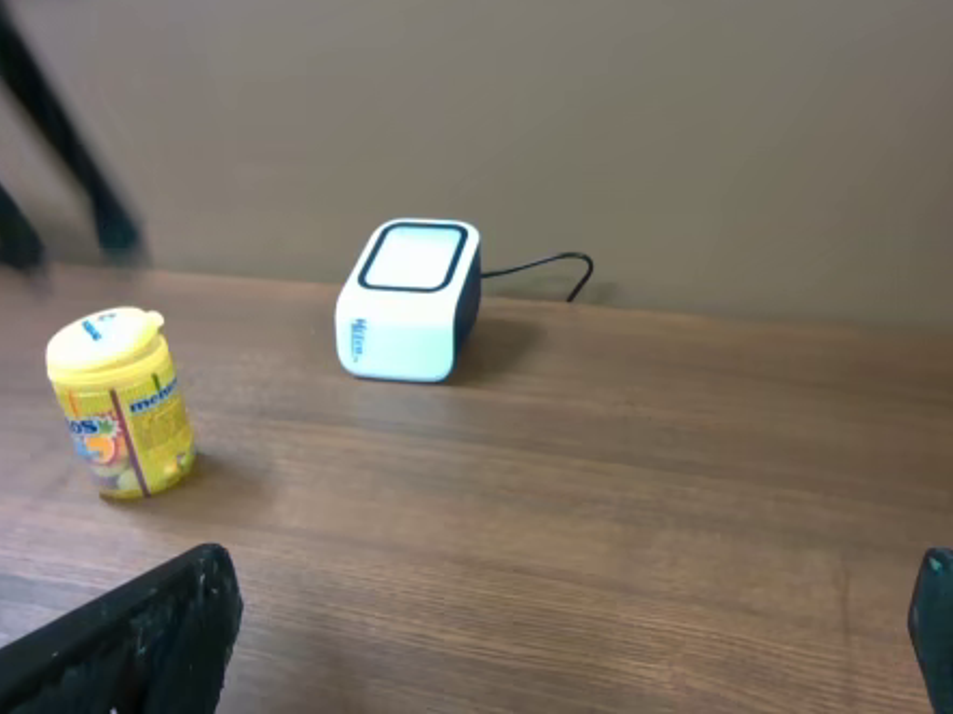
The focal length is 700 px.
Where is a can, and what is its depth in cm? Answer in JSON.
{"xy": [111, 367], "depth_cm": 36.3}
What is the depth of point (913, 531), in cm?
37.9
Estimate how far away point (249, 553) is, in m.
0.36
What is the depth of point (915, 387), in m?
0.52
